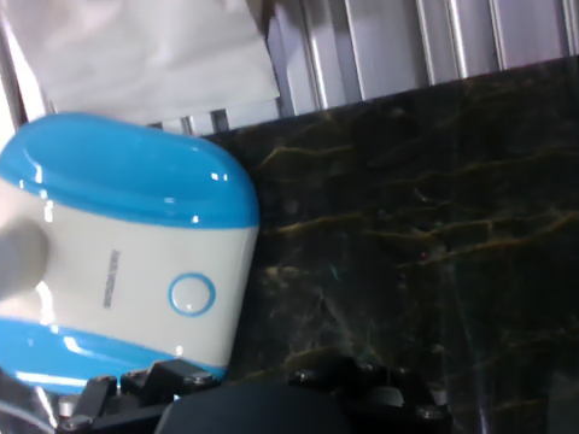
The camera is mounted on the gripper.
point (x=136, y=200) range from camera: 29.8 centimeters
distance camera to point (x=9, y=261): 27.4 centimeters
true distance point (x=4, y=165) to point (x=569, y=279): 33.1 centimeters
point (x=569, y=279) depth (from camera): 32.7 centimeters
point (x=4, y=165) range from camera: 30.2 centimeters
